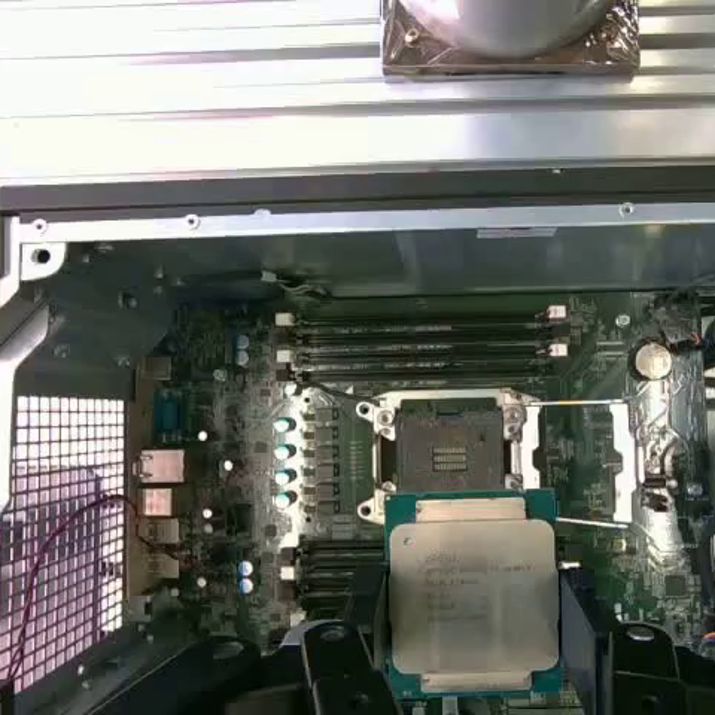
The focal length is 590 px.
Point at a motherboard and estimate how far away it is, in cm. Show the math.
Location: (295, 413)
Edge pixels: (139, 473), (705, 469)
Span in pixels = sqrt((705 - 139)**2 + (473 - 469)**2) = 566 px
Actual span ~ 30.1 cm
Depth = focal length * actual span / span in pixels = 590 * 30.1 / 566 = 31.4 cm
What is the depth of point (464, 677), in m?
0.152
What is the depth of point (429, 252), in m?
0.253
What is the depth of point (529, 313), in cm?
33.0
